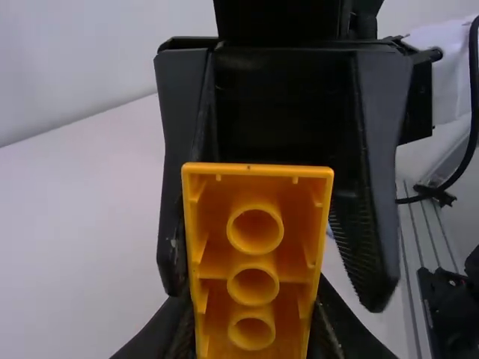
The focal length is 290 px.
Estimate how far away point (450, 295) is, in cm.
42.5
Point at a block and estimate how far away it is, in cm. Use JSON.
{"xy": [254, 203], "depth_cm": 6.7}
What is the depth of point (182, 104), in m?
0.088
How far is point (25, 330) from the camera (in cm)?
27.4
